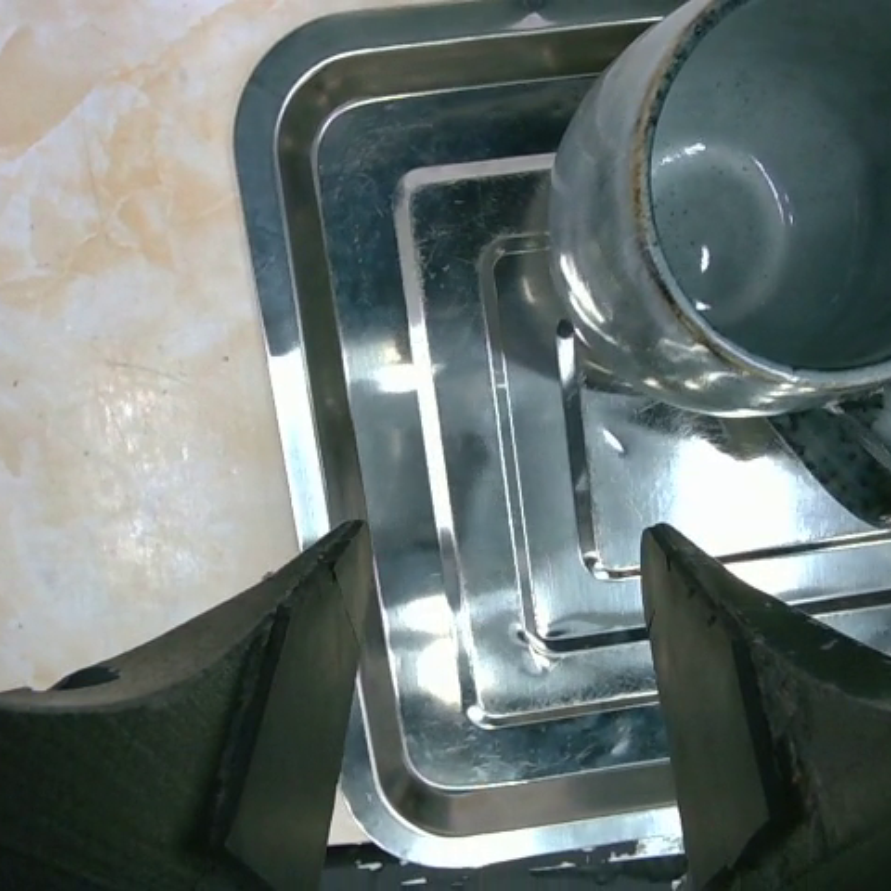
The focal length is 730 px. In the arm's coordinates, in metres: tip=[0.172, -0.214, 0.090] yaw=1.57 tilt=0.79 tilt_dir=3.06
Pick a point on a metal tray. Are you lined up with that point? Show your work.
Metal tray: pixel (444, 418)
Where the gripper would land if lowered vertically: (488, 487)
Gap right in the image ≈ -0.013 m
Gap up in the image ≈ 0.021 m
Image right, in the arm's axes = (cos(yaw), sin(yaw)) = (cos(1.57), sin(1.57)) = (0.001, 1.000)
Image up, in the arm's axes = (-sin(yaw), cos(yaw)) = (-1.000, 0.001)
Move = gap right × image right + gap up × image up = -0.013 × (0.001, 1.000) + 0.021 × (-1.000, 0.001) = (-0.021, -0.013) m
New position = tip + move = (0.172, -0.214) + (-0.021, -0.013) = (0.151, -0.227) m
Distance to move = √((-0.021)² + (-0.013)²) = 0.025 m
Lined up (within 0.02 m)? 0.025 ≥ 0.02, so no
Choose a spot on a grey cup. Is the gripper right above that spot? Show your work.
Grey cup: pixel (795, 180)
Where the gripper would land if lowered vertically: (488, 487)
Gap right in the image ≈ 0.081 m
Gap up in the image ≈ 0.086 m
Image right, in the arm's axes = (cos(yaw), sin(yaw)) = (cos(1.57), sin(1.57)) = (0.001, 1.000)
Image up, in the arm's axes = (-sin(yaw), cos(yaw)) = (-1.000, 0.001)
Move = gap right × image right + gap up × image up = 0.081 × (0.001, 1.000) + 0.086 × (-1.000, 0.001) = (-0.086, 0.081) m
New position = tip + move = (0.172, -0.214) + (-0.086, 0.081) = (0.086, -0.133) m
Distance to move = √((-0.086)² + 0.081²) = 0.118 m
Lined up (within 0.02 m)? 0.118 ≥ 0.02, so no
